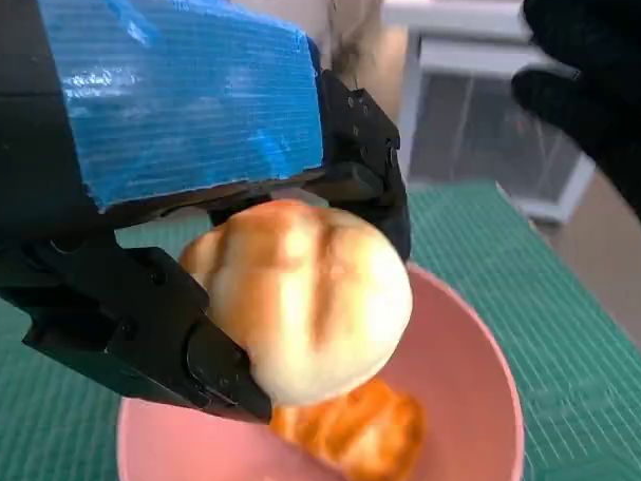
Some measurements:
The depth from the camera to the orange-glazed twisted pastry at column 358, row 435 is 0.222 m.
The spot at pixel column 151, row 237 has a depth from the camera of 0.430 m.
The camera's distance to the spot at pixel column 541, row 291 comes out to 0.361 m.
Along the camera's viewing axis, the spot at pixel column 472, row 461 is 0.205 m out.
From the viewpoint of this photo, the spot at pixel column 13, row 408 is 0.296 m away.
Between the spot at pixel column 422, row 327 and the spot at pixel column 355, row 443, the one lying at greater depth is the spot at pixel column 422, row 327.
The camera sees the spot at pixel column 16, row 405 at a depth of 0.298 m.
